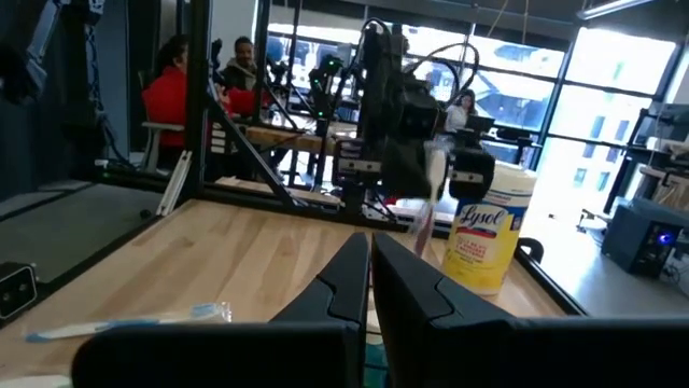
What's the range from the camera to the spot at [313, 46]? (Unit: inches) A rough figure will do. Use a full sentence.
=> The spot at [313, 46] lies at roughly 142 in from the camera.
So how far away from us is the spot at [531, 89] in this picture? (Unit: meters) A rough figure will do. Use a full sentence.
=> The depth of the spot at [531, 89] is 3.78 m.
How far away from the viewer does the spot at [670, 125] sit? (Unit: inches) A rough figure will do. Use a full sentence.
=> The depth of the spot at [670, 125] is 124 in.
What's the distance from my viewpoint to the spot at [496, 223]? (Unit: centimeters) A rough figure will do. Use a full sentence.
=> Seen from the camera, the spot at [496, 223] lies at a depth of 53 cm.
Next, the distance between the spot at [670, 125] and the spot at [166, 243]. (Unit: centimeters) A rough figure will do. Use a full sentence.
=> Going straight from the spot at [670, 125] to the spot at [166, 243] covers 423 cm.
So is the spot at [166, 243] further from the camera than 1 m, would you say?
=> no
